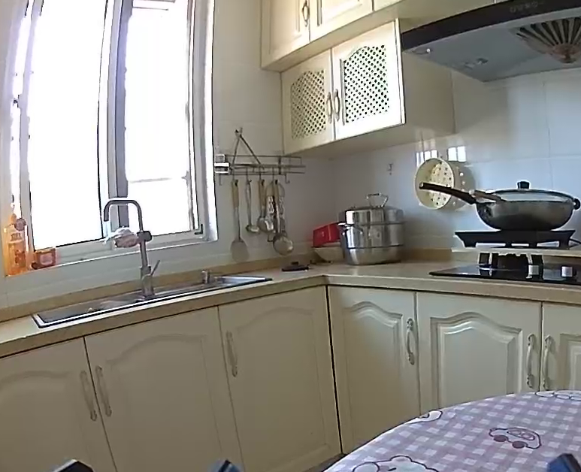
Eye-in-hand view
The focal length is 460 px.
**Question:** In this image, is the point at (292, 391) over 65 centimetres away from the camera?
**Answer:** Yes.

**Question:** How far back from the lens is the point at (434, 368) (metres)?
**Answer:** It's about 1.280 metres away.

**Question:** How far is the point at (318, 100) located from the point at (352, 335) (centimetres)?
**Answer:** Around 108.7 centimetres.

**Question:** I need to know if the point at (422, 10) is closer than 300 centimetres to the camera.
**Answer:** Yes.

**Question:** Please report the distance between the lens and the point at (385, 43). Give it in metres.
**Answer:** Looks like 1.711 metres.

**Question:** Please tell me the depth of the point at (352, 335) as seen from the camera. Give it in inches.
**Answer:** Estimated at 61.8 inches.

